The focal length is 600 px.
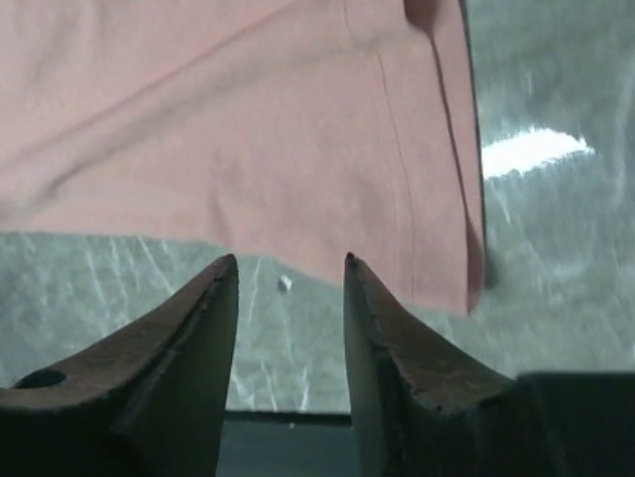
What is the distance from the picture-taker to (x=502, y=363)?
0.748ft

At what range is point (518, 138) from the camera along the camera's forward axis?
0.600 ft

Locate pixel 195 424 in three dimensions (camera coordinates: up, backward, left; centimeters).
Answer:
(-3.1, -10.3, 2.1)

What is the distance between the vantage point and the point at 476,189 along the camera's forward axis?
0.199 m

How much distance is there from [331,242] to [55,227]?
214 millimetres

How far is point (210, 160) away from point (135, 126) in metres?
0.048

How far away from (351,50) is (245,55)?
0.050 metres

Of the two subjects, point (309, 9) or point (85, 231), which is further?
point (85, 231)

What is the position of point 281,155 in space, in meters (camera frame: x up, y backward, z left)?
(0.034, -0.242, 0.015)

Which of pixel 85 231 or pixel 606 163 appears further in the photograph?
pixel 85 231

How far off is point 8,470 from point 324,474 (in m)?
0.302

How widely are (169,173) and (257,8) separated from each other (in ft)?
0.344

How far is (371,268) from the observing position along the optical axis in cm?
24.3

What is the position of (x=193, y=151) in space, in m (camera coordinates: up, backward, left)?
(0.040, -0.272, 0.057)

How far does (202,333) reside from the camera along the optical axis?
0.108m

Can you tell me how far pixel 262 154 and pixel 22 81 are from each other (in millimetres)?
159

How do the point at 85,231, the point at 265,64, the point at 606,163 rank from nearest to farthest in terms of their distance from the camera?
the point at 606,163
the point at 265,64
the point at 85,231

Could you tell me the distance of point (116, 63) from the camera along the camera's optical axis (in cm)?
27.5

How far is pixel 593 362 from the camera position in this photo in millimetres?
206

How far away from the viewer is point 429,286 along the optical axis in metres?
0.230

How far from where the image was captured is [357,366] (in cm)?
11.1

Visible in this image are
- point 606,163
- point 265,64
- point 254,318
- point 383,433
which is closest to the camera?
point 383,433

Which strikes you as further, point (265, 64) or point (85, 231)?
point (85, 231)
